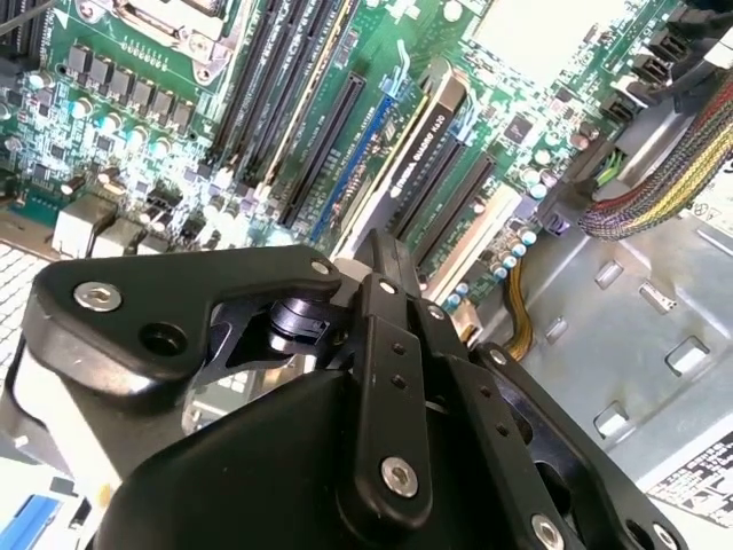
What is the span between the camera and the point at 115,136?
0.778 feet

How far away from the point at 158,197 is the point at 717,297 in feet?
0.870

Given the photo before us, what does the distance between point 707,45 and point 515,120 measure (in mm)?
86

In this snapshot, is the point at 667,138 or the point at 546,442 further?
the point at 667,138

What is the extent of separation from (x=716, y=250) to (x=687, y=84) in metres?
0.075

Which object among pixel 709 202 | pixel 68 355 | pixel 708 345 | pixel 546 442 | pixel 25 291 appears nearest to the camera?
pixel 68 355

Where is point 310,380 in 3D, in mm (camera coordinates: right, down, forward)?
(-10, 20, 83)

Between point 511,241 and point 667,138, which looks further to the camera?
point 511,241

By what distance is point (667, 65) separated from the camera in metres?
0.219

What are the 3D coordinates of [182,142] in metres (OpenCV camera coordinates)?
(-0.097, -0.070, 0.239)

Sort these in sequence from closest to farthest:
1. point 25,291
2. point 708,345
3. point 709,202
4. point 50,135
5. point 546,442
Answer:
point 546,442
point 708,345
point 709,202
point 25,291
point 50,135

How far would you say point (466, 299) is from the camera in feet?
0.951

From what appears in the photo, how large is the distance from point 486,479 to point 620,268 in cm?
17.5

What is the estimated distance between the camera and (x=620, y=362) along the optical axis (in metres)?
0.190

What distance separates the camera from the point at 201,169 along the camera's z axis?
0.748ft

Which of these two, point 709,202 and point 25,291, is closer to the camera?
point 709,202

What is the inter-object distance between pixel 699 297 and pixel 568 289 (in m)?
0.069

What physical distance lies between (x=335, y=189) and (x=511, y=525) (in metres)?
0.209

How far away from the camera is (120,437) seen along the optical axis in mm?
61

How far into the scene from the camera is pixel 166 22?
20.9 cm

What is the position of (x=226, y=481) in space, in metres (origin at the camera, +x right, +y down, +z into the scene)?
(-0.018, 0.026, 0.057)

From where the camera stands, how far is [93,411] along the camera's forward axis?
0.062m

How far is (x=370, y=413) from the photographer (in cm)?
7.1
